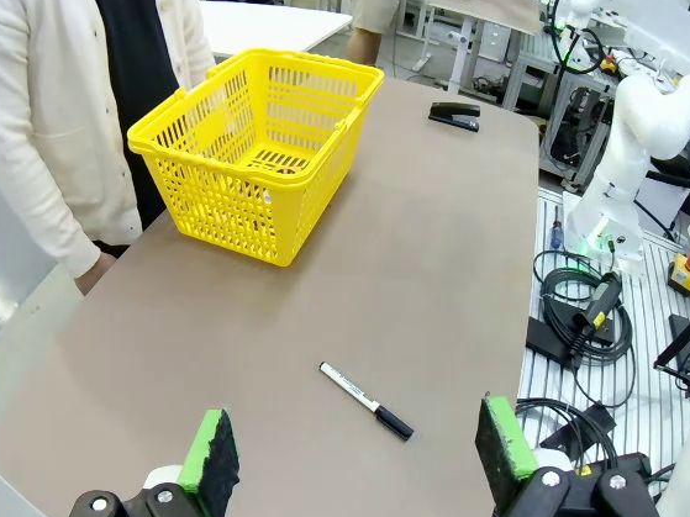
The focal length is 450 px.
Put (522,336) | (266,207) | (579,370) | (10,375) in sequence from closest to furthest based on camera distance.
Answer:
(266,207), (522,336), (579,370), (10,375)

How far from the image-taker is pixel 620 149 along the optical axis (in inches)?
31.51

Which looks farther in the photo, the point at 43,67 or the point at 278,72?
the point at 278,72

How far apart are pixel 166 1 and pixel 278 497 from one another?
0.744 metres

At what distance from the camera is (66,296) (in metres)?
1.634

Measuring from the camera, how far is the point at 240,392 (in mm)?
499

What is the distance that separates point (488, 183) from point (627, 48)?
2.200 metres

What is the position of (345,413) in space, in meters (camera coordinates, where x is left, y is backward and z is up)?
(0.000, -0.493, -0.179)

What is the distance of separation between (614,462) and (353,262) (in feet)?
1.715

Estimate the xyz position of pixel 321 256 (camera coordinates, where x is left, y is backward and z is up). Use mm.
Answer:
(35, -658, 4)

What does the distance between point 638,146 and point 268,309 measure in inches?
31.08

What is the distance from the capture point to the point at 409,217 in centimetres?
73.6

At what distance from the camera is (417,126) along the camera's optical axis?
0.955 meters

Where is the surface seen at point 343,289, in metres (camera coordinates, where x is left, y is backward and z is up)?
(0.002, -0.620, -0.043)

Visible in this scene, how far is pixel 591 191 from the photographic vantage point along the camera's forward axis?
0.915 meters

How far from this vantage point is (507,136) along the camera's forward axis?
0.975m

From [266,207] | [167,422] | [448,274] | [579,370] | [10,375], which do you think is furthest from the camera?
[10,375]

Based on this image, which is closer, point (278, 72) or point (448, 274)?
point (448, 274)

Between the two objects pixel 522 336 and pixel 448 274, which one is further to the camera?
pixel 448 274

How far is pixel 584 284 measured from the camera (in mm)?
873

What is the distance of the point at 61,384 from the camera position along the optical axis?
18.53 inches

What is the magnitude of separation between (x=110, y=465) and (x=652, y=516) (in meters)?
0.509

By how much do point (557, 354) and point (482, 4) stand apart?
2.216 metres
